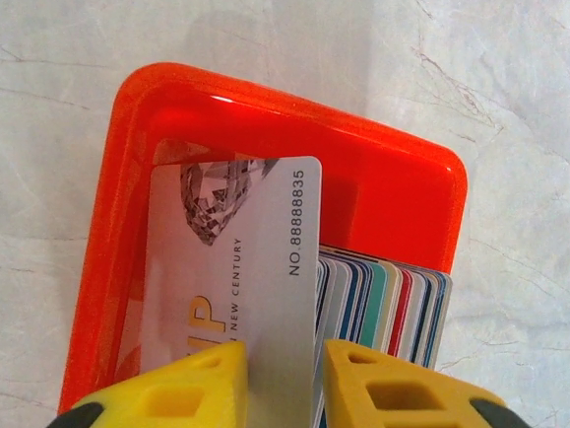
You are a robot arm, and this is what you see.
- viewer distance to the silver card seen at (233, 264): 9 centimetres
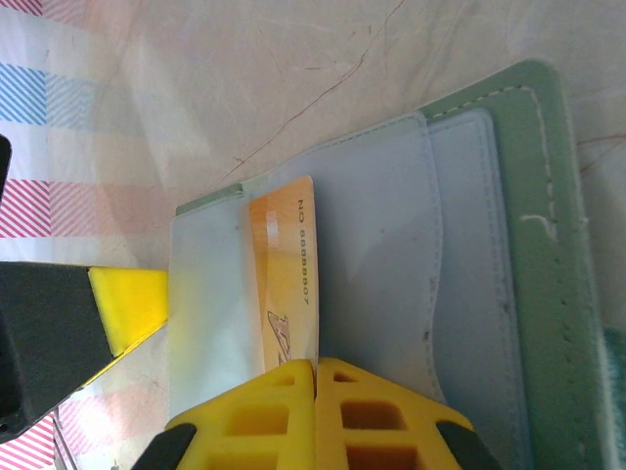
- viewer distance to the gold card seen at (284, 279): 11 centimetres
